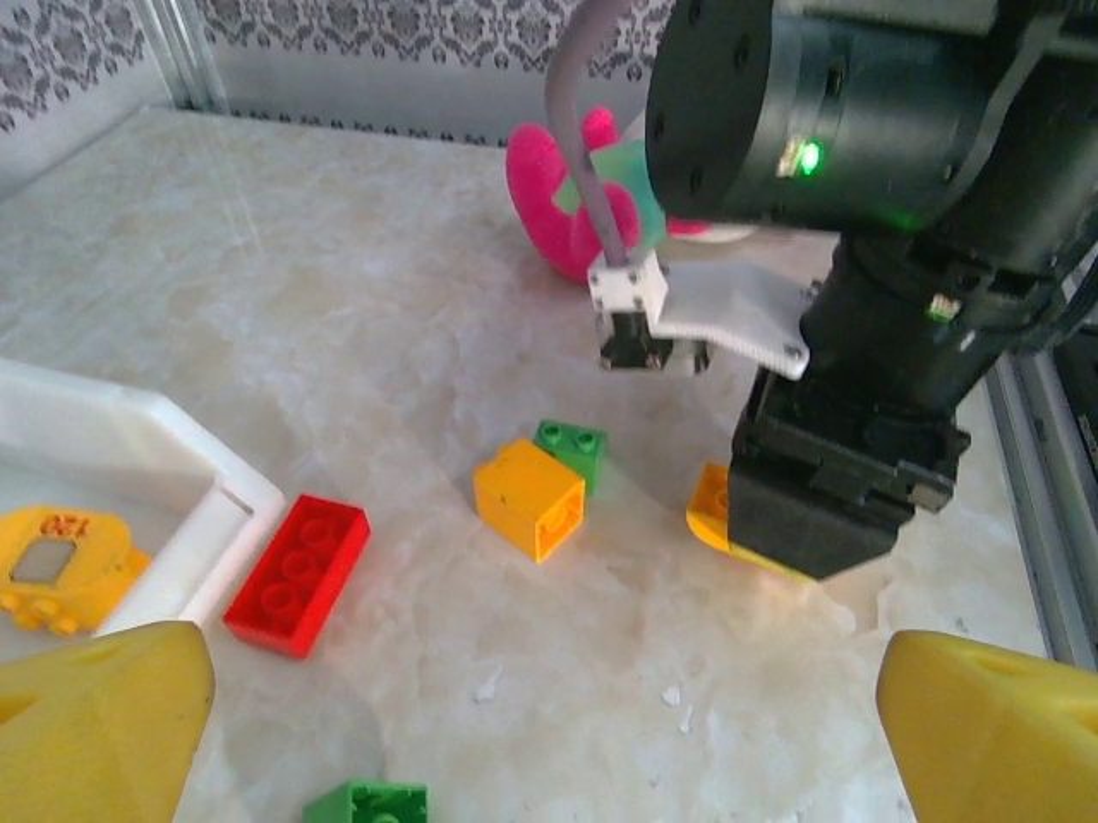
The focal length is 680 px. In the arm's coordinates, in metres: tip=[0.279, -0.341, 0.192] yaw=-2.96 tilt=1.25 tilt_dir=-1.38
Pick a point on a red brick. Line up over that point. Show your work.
Red brick: at (297, 575)
Going straight down, the gripper lands: below the image
Error right in the image ~ -0.102 m
Error up in the image ~ 0.107 m
Image right, in the arm's axes = (cos(yaw), sin(yaw)) = (cos(-2.96), sin(-2.96)) = (-0.984, -0.181)
Image up, in the arm's axes = (-sin(yaw), cos(yaw)) = (0.181, -0.984)
Move = error right * image right + error up * image up = -0.102 * (-0.984, -0.181) + 0.107 * (0.181, -0.984) = (0.120, -0.087) m
Target = tip + move = (0.279, -0.341) + (0.120, -0.087) = (0.399, -0.428) m
Length of the move = sqrt(0.120**2 + (-0.087)**2) = 0.148 m
Lined up to begin with (within 0.02 m)? 0.148 >= 0.02, so no
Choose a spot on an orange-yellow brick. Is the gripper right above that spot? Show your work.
Orange-yellow brick: at (529, 498)
Going straight down, the gripper lands: below the image
Error right in the image ~ -0.007 m
Error up in the image ~ 0.139 m
Image right, in the arm's axes = (cos(yaw), sin(yaw)) = (cos(-2.96), sin(-2.96)) = (-0.984, -0.181)
Image up, in the arm's axes = (-sin(yaw), cos(yaw)) = (0.181, -0.984)
Move = error right * image right + error up * image up = -0.007 * (-0.984, -0.181) + 0.139 * (0.181, -0.984) = (0.032, -0.136) m
Target = tip + move = (0.279, -0.341) + (0.032, -0.136) = (0.311, -0.477) m
Length of the move = sqrt(0.032**2 + (-0.136)**2) = 0.140 m
Lined up (within 0.02 m)? 0.140 >= 0.02, so no
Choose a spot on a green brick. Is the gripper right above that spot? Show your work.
Green brick: at (570, 450)
Going straight down, the gripper lands: below the image
Error right in the image ~ 0.011 m
Error up in the image ~ 0.167 m
Image right, in the arm's axes = (cos(yaw), sin(yaw)) = (cos(-2.96), sin(-2.96)) = (-0.984, -0.181)
Image up, in the arm's axes = (-sin(yaw), cos(yaw)) = (0.181, -0.984)
Move = error right * image right + error up * image up = 0.011 * (-0.984, -0.181) + 0.167 * (0.181, -0.984) = (0.019, -0.166) m
Target = tip + move = (0.279, -0.341) + (0.019, -0.166) = (0.298, -0.507) m
Length of the move = sqrt(0.019**2 + (-0.166)**2) = 0.167 m
Lined up (within 0.02 m)? 0.167 >= 0.02, so no
